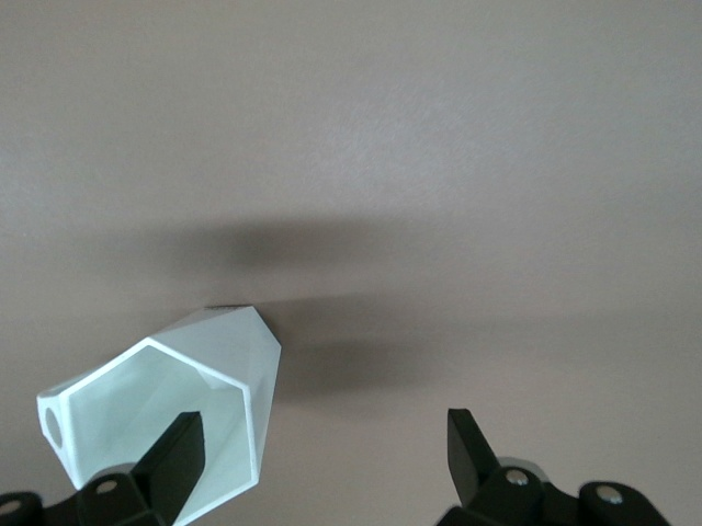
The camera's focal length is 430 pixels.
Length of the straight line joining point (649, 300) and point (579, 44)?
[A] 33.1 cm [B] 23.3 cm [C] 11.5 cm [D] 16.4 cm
[D]

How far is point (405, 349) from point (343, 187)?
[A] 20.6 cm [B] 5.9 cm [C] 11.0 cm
[C]

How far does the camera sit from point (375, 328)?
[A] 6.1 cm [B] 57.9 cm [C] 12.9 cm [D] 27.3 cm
[D]

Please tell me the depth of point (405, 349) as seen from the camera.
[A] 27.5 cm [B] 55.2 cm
[A]

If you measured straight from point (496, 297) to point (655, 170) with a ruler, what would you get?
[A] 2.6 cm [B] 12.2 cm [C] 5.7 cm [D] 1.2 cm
[B]

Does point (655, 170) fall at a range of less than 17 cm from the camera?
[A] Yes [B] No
[B]

